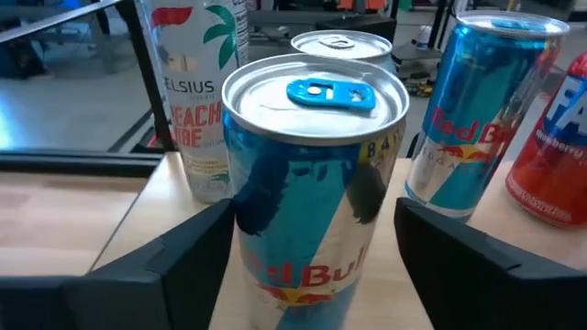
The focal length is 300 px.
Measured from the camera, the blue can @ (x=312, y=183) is 0.08m away.
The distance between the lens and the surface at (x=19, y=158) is 0.32m.
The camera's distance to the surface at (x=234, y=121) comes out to 0.08m.
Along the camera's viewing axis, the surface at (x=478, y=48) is 0.15m out.
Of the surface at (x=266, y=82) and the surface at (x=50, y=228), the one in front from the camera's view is the surface at (x=266, y=82).
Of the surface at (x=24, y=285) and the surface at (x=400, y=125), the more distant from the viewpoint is the surface at (x=400, y=125).
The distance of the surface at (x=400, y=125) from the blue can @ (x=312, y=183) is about 0.03m.
